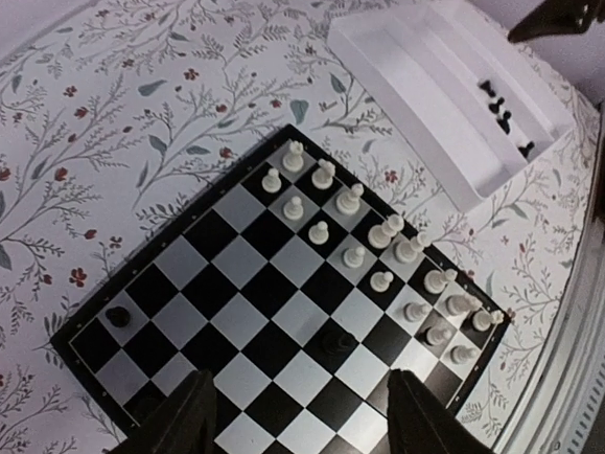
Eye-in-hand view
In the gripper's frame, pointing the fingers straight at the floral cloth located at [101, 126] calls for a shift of 0.201 m left and 0.026 m up.
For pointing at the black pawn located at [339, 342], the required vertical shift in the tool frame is down.
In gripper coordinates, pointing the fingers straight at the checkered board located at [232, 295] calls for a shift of 0.051 m left and 0.082 m down.
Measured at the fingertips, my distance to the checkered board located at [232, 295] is 0.171 m.
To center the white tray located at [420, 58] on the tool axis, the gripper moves 0.151 m right and 0.083 m up.
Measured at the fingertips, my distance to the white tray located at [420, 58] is 0.424 m.
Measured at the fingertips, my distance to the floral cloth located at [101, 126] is 0.327 m.
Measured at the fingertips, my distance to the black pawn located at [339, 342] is 0.169 m.
